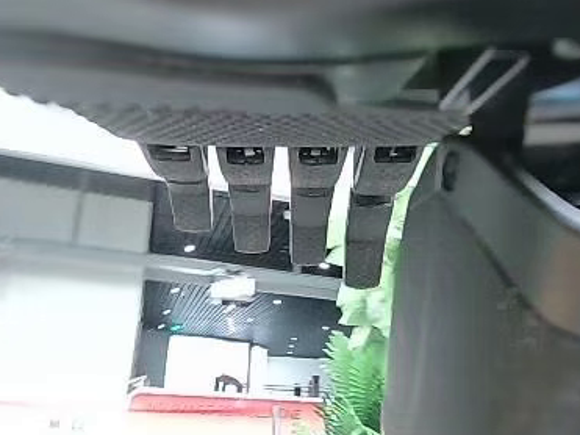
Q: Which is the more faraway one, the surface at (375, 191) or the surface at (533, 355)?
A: The surface at (375, 191)
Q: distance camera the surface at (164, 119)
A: 8.6 cm
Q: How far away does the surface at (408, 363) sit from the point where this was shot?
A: 8.6 cm
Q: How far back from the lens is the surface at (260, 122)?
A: 7.5 cm
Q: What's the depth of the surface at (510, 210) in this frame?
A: 6.3 cm
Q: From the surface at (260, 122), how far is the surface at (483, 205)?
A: 3.4 cm
